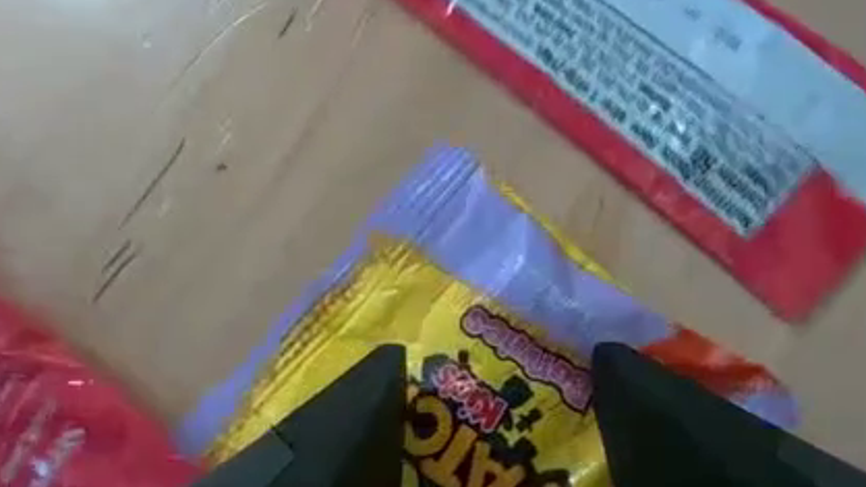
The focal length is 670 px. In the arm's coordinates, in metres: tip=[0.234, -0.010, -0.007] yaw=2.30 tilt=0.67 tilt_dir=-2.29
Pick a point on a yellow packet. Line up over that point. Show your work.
Yellow packet: at (475, 442)
Where the gripper would land: (500, 379)
Gap right in the image ≈ -0.004 m
Gap up in the image ≈ -0.009 m
Image right, in the arm's axes = (cos(yaw), sin(yaw)) = (cos(2.30), sin(2.30)) = (-0.666, 0.746)
Image up, in the arm's axes = (-sin(yaw), cos(yaw)) = (-0.746, -0.666)
Move = gap right × image right + gap up × image up = -0.004 × (-0.666, 0.746) + (-0.009) × (-0.746, -0.666) = (0.009, 0.003) m
Goal = tip + move = (0.234, -0.010) + (0.009, 0.003) = (0.243, -0.007) m
Length of the move = √(0.009² + 0.003²) = 0.009 m
Lined up before the move (within 0.02 m)? 0.009 < 0.02, so yes
